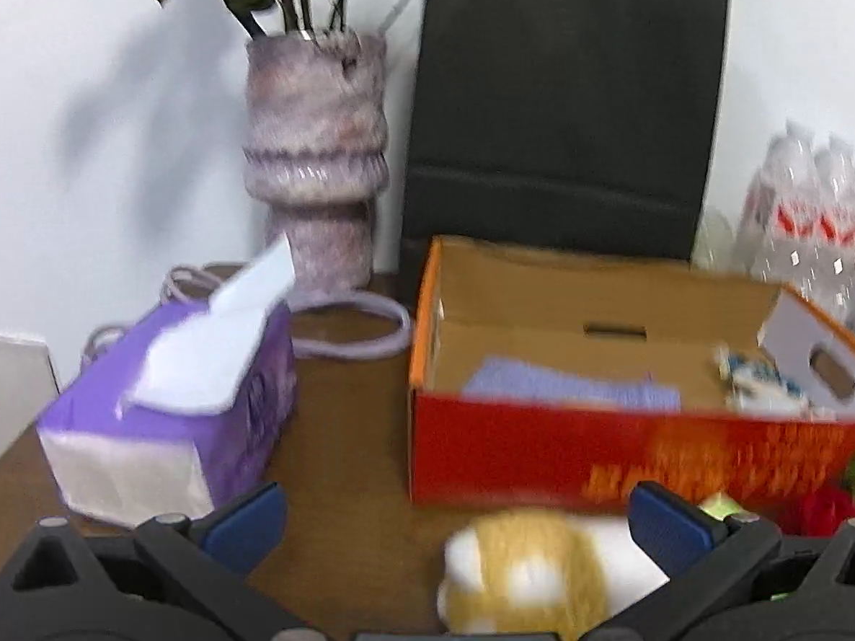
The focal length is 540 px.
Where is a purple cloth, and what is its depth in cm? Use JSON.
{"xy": [504, 378], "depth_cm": 37.3}
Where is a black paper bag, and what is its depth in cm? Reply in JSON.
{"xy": [564, 115], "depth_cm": 39.8}
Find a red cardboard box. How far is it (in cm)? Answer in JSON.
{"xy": [592, 316], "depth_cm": 45.6}
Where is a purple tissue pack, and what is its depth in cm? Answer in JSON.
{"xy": [127, 463], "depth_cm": 20.0}
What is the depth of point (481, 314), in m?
0.456
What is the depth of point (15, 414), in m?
0.721
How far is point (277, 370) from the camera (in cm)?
29.4
